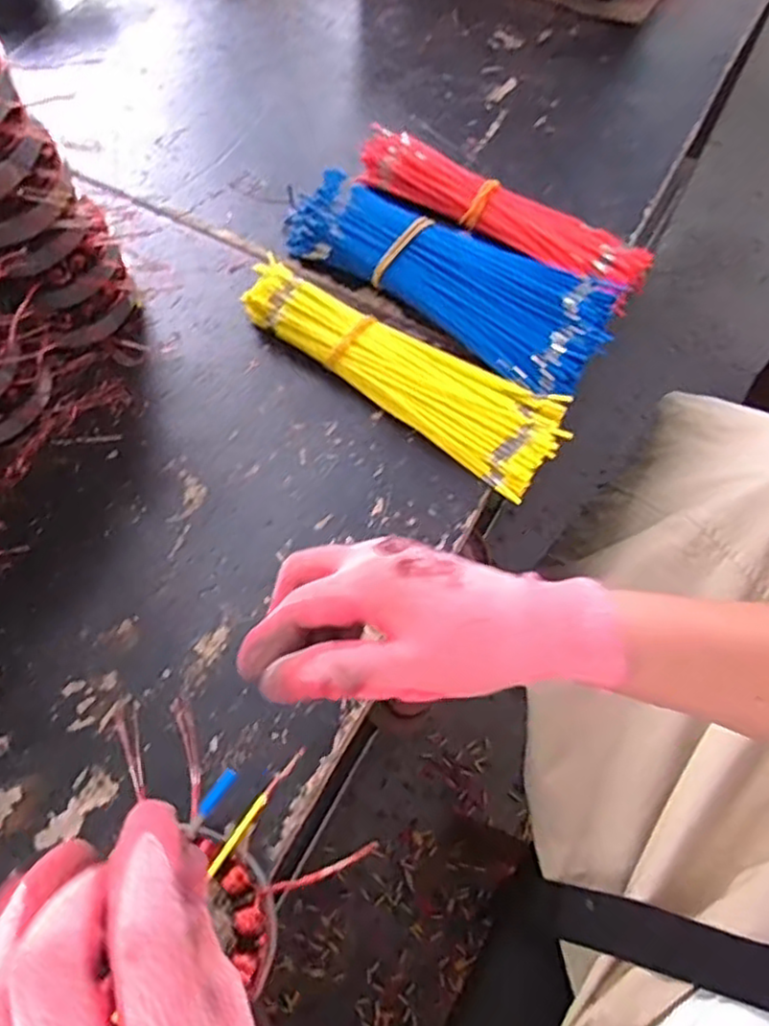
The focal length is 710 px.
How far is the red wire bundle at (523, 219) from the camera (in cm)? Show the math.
Edge pixels: (363, 146), (641, 287)
Real size ≈ 24.5 cm
Apparent size = √((641 − 363)² + (287 − 146)²) = 312 px
Distance from the camera = focal length × real size / apparent size = 710 × 24.5 / 312 = 55.8 cm
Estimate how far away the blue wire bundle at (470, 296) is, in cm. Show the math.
Edge pixels: (287, 216), (601, 351)
Real size ≈ 25.0 cm
Apparent size = √((601 − 287)² + (351 − 216)²) = 342 px
Distance from the camera = focal length × real size / apparent size = 710 × 25.0 / 342 = 51.9 cm
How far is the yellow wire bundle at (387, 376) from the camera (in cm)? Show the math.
Edge pixels: (266, 261), (551, 458)
Real size ≈ 23.9 cm
Apparent size = √((551 − 266)² + (458 − 261)²) = 346 px
Distance from the camera = focal length × real size / apparent size = 710 × 23.9 / 346 = 49.0 cm
